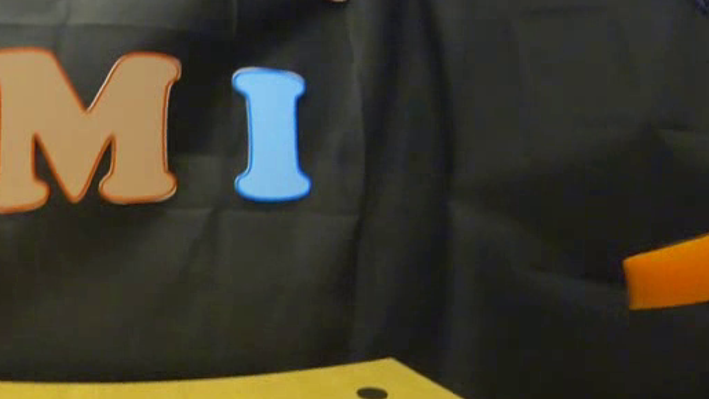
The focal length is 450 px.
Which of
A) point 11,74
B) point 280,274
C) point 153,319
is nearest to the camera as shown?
point 11,74

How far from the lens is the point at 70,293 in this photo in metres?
0.56

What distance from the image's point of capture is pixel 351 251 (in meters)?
0.83

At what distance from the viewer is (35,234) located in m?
0.53

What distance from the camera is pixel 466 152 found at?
873 millimetres

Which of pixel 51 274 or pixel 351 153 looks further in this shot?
pixel 351 153

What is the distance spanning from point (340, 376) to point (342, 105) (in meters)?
0.56

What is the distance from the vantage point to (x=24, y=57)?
1.697 ft

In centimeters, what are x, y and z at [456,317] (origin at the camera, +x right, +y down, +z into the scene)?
(21.7, 24.3, 83.0)

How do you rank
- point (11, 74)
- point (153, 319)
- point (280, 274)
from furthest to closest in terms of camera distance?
point (280, 274), point (153, 319), point (11, 74)

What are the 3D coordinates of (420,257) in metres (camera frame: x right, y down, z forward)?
(0.133, 0.120, 0.844)

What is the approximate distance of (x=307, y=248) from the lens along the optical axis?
0.79m

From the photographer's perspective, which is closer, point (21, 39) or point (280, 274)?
point (21, 39)

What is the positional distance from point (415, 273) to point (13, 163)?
0.74 m

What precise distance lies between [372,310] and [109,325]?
0.49 m

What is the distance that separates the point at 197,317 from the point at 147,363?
133mm

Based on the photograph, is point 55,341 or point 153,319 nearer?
point 55,341

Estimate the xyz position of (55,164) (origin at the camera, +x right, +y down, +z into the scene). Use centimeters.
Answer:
(-44.5, -7.5, 54.9)

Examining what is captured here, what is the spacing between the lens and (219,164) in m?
0.72

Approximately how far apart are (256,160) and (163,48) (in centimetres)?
27.7

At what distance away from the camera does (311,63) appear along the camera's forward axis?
2.662ft

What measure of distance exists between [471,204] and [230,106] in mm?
505

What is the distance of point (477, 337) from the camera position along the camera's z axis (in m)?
0.82
